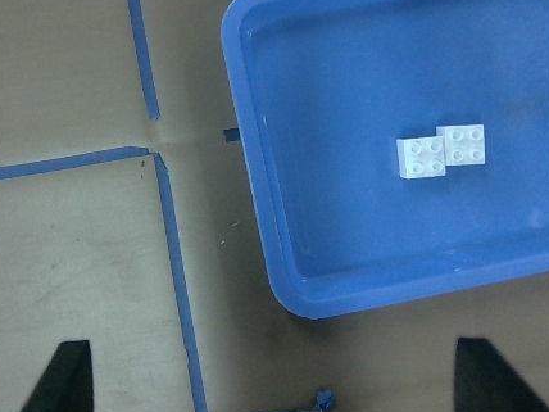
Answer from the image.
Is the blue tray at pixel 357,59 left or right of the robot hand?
Right

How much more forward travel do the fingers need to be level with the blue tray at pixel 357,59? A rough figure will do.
35 cm

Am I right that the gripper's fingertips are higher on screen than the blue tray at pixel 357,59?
No

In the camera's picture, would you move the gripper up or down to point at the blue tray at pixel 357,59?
Up

